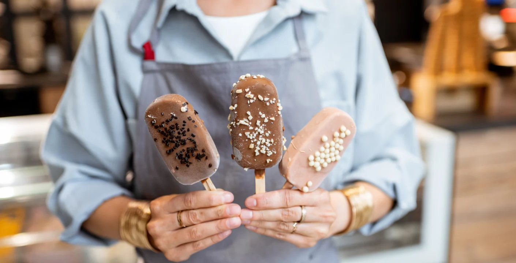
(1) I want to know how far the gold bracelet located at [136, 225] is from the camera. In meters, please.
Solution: 0.796 m.
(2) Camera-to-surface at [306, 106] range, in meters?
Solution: 0.842 m.
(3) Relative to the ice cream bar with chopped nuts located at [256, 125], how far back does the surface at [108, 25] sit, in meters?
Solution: 0.134 m.
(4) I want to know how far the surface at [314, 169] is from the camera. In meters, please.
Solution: 0.745 m.
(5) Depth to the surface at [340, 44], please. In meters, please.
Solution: 0.876 m.
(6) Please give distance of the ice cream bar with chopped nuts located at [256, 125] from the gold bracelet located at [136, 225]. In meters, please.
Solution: 0.221 m.
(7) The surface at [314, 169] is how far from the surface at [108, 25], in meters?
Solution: 0.356 m.
